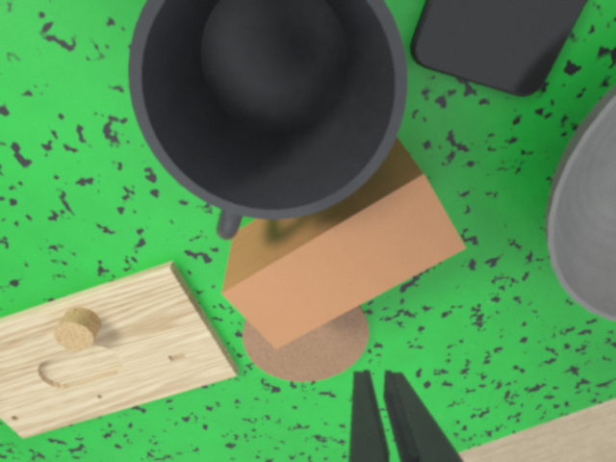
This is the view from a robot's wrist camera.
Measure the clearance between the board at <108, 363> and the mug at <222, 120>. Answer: 2.8 inches
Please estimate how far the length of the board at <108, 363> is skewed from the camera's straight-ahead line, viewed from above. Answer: 76°
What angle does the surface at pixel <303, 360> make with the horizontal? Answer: 0°
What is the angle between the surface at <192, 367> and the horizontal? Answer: 0°
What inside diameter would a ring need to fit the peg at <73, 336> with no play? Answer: 1.0 inches
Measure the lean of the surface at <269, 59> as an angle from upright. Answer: 90°
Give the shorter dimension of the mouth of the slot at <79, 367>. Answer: 1.2 inches
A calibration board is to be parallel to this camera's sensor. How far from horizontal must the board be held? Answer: 30°
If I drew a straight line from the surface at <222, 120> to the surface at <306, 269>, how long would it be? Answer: 3.5 inches
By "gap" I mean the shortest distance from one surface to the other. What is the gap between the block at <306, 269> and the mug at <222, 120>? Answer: 0.8 inches
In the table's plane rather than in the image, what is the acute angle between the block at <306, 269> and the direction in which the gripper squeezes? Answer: 34°
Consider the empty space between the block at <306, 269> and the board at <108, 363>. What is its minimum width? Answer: 1.8 inches
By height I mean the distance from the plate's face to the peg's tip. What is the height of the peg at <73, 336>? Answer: 0.6 inches
